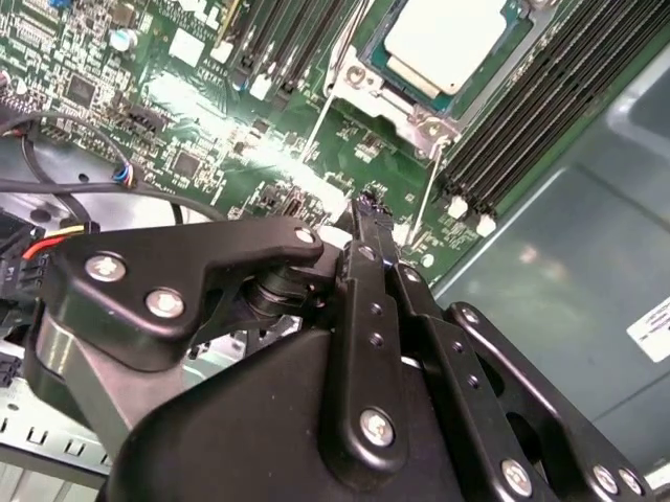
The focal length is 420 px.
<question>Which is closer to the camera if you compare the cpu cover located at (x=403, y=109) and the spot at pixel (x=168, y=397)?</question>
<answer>the spot at pixel (x=168, y=397)</answer>
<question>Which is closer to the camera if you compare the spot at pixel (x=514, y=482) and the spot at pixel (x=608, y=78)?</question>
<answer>the spot at pixel (x=514, y=482)</answer>
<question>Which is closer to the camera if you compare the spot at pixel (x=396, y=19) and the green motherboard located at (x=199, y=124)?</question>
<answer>the spot at pixel (x=396, y=19)</answer>
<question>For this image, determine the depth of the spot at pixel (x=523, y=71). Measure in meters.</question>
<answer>0.196 m</answer>
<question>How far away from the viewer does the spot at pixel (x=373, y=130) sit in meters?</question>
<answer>0.211 m</answer>
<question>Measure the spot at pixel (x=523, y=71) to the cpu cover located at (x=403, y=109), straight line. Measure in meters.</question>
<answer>0.060 m</answer>
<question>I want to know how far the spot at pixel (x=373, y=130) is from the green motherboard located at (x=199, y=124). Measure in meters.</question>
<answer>0.088 m</answer>
